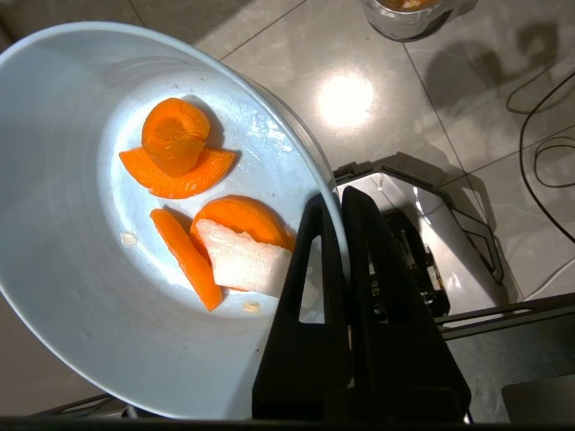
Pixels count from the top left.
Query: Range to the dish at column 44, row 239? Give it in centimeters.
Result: 13.4 cm.
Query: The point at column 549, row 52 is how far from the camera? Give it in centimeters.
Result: 88.9 cm.
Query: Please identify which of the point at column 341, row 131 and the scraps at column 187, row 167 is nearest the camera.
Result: The scraps at column 187, row 167.
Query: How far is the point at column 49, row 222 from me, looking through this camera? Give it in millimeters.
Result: 135 mm.
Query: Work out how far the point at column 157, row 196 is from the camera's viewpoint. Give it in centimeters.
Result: 14.4 cm.
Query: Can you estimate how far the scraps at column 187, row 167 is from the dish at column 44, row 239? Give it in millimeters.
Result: 55 mm.
